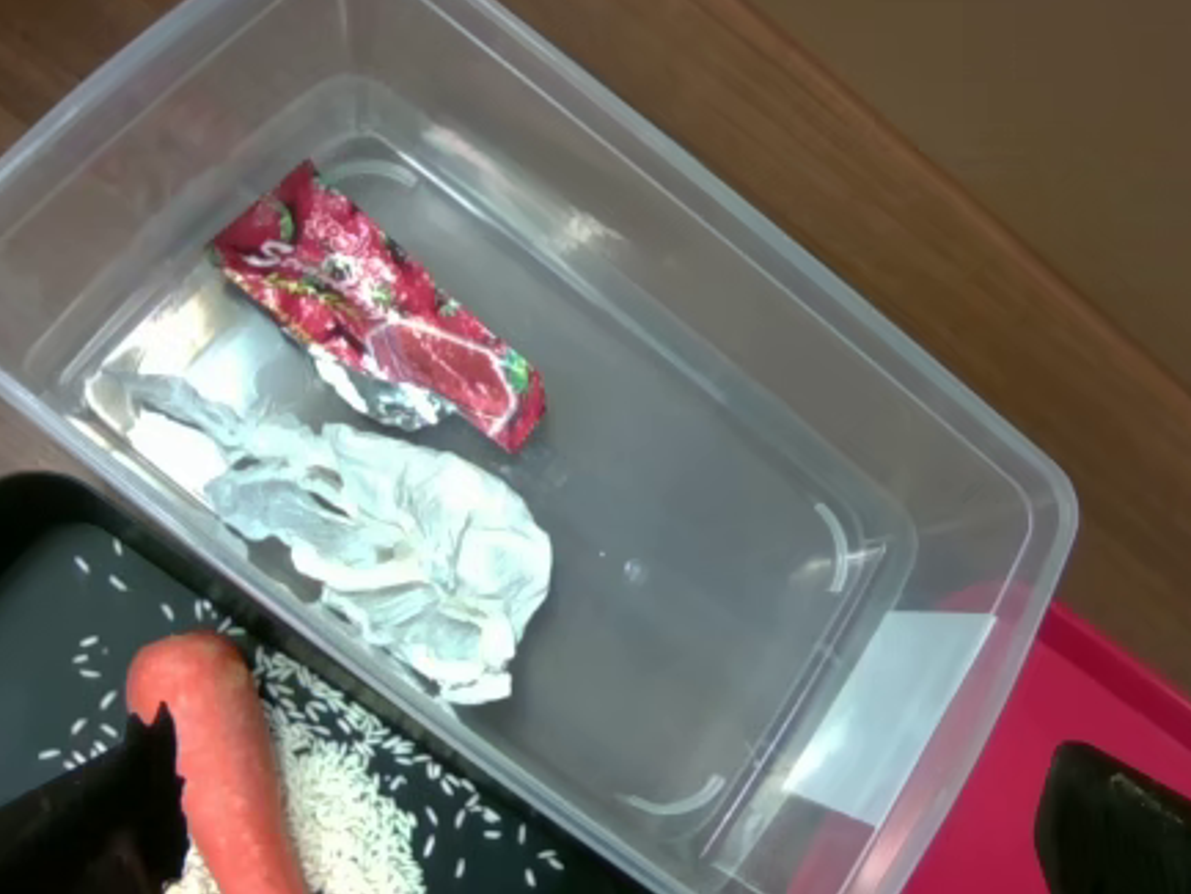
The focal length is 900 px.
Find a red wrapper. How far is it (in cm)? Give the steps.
Pixel: (309, 254)
Edges: (254, 207), (519, 447)
Size in the image = √((519 - 254)² + (447 - 207)²) = 358 px
Actual size ≈ 13.8 cm
Depth = focal length × actual size / size in the image = 900 × 13.8 / 358 = 34.7 cm
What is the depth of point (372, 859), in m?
0.31
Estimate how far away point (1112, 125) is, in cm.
37.7
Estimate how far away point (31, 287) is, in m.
0.28
